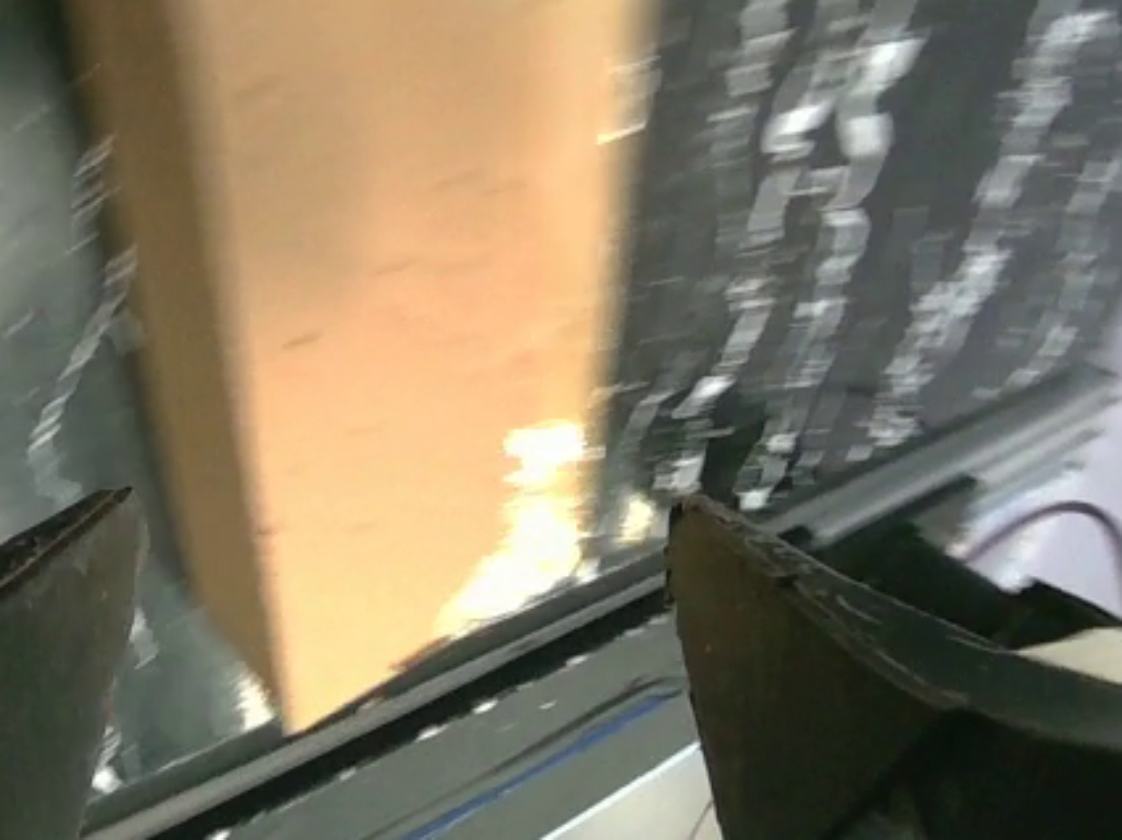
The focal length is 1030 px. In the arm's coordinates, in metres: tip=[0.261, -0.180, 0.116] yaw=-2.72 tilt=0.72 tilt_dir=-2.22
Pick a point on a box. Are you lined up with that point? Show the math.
Box: pixel (359, 43)
Where the gripper would land, going straight down: (227, 364)
Offset right in the picture: about 0.024 m
Offset up in the picture: about 0.055 m
Picture right, in the arm's axes = (cos(yaw), sin(yaw)) = (cos(-2.72), sin(-2.72)) = (-0.912, -0.409)
Picture up, in the arm's axes = (-sin(yaw), cos(yaw)) = (0.409, -0.912)
Move = offset right * picture right + offset up * picture up = 0.024 * (-0.912, -0.409) + 0.055 * (0.409, -0.912) = (0.001, -0.060) m
Target = tip + move = (0.261, -0.180) + (0.001, -0.060) = (0.262, -0.240) m
Distance to move = sqrt(0.001^2 + (-0.060)^2) = 0.060 m
Lined up (within 0.02 m)? 0.060 >= 0.02, so no
